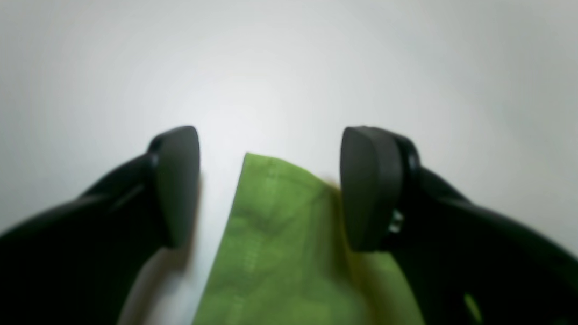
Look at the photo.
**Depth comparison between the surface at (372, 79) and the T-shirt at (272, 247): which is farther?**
the surface at (372, 79)

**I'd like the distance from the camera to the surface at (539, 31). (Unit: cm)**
about 20.1 centimeters

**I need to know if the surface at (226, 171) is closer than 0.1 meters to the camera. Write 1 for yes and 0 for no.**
0

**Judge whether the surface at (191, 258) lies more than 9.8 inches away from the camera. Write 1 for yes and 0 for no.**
0

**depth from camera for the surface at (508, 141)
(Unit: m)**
about 0.168 meters

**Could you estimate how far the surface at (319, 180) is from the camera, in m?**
about 0.142 meters

